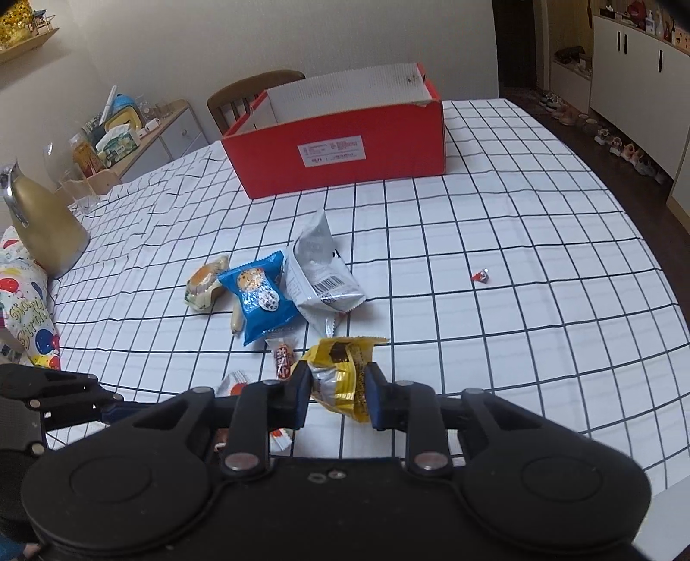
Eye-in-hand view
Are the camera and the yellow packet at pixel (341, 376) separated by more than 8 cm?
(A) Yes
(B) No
A
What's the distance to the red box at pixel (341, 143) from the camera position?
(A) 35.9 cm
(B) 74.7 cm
A
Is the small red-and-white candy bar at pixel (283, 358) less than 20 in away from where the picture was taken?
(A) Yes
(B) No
A
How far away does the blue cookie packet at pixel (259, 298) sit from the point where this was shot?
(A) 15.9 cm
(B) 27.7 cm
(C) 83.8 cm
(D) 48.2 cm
B
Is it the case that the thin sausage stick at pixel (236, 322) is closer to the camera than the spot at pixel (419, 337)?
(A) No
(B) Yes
A
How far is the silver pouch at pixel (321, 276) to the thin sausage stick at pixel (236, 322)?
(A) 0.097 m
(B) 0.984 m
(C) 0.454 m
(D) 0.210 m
A
